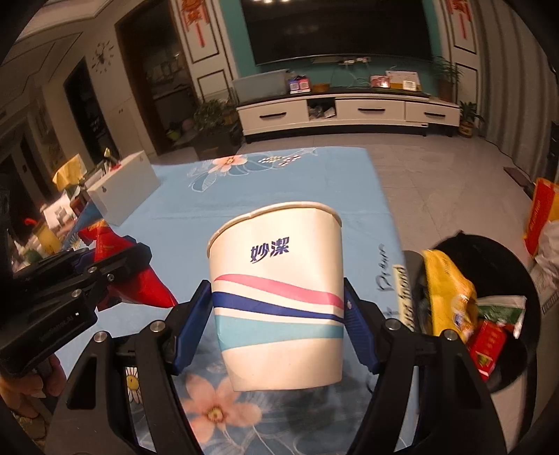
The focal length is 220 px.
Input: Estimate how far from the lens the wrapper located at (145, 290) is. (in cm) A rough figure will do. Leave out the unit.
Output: 13
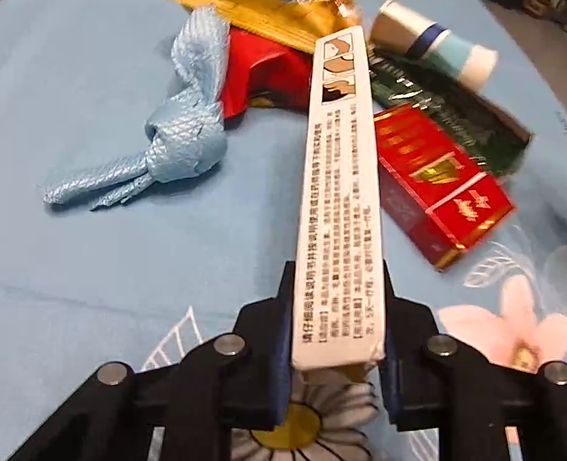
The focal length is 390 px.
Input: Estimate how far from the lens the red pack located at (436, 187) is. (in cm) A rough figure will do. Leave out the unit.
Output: 18
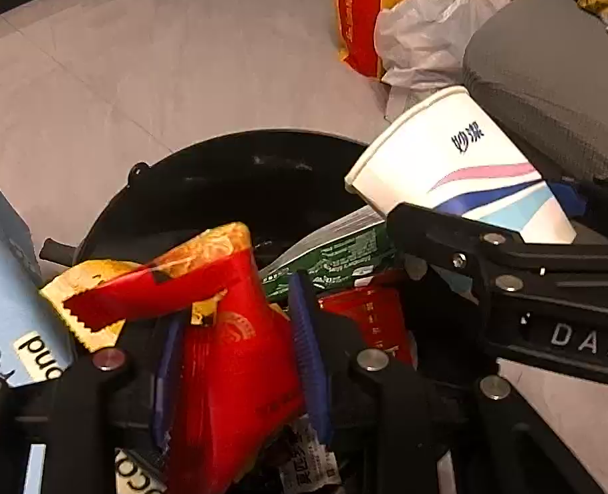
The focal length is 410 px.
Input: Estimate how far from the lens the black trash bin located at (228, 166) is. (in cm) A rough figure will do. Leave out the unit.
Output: 26
